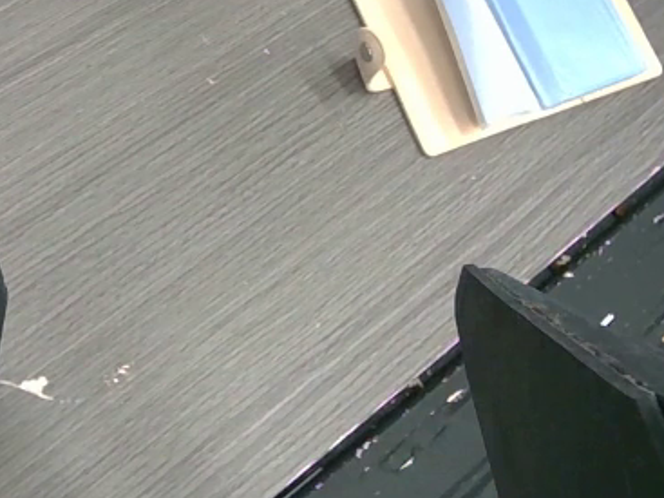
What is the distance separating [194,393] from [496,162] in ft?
0.642

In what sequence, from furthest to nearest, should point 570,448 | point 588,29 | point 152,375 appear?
point 588,29 → point 152,375 → point 570,448

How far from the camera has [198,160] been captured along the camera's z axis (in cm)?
37.0

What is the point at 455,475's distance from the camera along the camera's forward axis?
0.374 meters

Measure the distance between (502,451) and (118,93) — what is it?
289 mm

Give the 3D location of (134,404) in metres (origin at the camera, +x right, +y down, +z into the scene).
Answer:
(-0.086, 0.067, 0.339)

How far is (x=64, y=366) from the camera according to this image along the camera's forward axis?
333 millimetres

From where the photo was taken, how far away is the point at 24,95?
352 mm

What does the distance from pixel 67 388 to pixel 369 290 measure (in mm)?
146

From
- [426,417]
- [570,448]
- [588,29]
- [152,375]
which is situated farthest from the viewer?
[588,29]

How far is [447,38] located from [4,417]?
0.288 meters

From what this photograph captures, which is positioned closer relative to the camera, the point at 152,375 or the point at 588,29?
the point at 152,375

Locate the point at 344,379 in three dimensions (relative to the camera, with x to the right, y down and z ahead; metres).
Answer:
(0.004, 0.059, 0.369)

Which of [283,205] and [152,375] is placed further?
[283,205]

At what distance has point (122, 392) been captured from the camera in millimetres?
338

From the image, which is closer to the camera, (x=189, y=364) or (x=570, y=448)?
(x=570, y=448)

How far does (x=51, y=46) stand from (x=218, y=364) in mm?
172

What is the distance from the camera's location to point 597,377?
97 mm

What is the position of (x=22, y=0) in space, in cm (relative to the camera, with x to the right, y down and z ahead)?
(-15.2, -12.2, 36.1)

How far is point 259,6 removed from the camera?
0.398 metres

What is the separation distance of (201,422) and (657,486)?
281 millimetres

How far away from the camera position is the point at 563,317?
4.57 inches

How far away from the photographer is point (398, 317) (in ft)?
1.256
